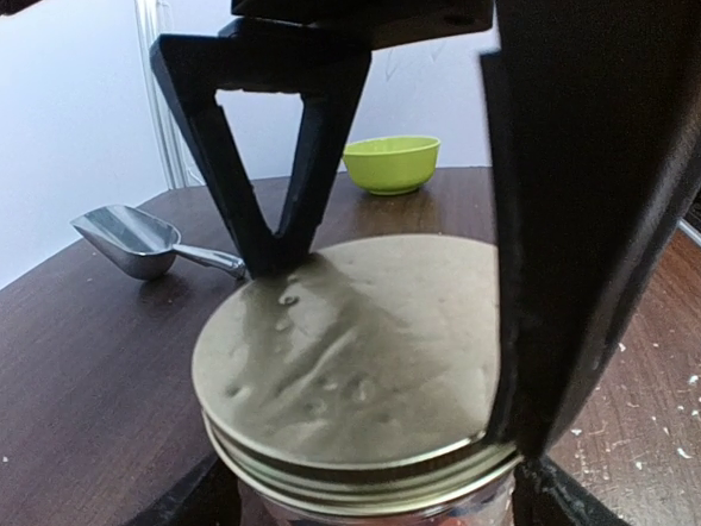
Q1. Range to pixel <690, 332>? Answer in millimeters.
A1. 158 millimeters

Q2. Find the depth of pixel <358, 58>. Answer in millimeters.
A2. 115 millimeters

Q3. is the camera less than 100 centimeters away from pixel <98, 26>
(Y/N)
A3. Y

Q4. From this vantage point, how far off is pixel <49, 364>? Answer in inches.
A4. 8.2 inches

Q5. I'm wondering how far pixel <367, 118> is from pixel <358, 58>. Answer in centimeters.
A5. 48.3 centimeters

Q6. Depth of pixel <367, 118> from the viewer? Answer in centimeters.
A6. 57.3 centimeters

